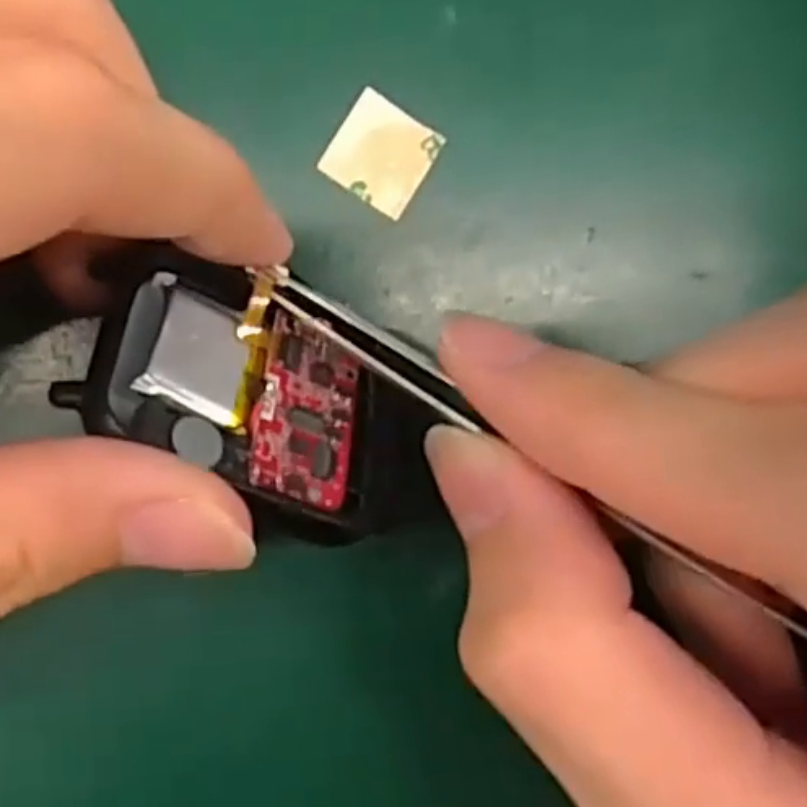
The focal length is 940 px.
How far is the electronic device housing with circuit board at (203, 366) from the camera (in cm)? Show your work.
Edge pixels: (102, 320), (382, 464)
Real span ≈ 4.3 cm
Span in the image = √((382 − 102)² + (464 − 320)²) = 315 px
Distance = focal length × real span ÷ span in the image = 940 × 4.3 ÷ 315 = 12.8 cm
